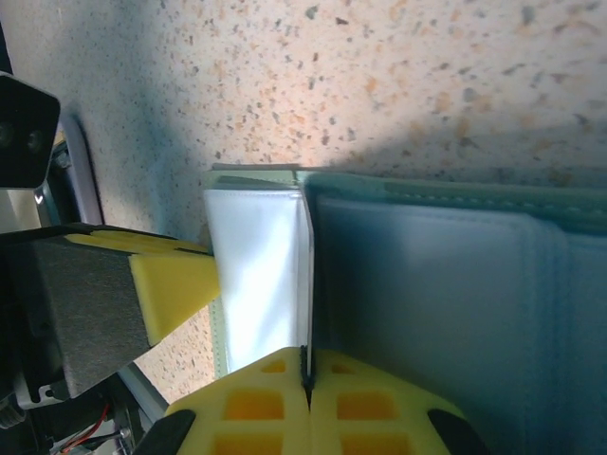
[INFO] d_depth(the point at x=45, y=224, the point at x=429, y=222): 32 cm.
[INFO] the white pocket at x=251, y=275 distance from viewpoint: 14 cm.
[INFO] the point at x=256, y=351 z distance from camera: 15 cm.
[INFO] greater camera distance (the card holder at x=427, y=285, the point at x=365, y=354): The point at x=365, y=354.
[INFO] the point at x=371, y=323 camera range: 11 cm.
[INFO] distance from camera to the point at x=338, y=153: 11 cm.
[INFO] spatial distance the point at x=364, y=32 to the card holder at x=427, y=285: 6 cm.
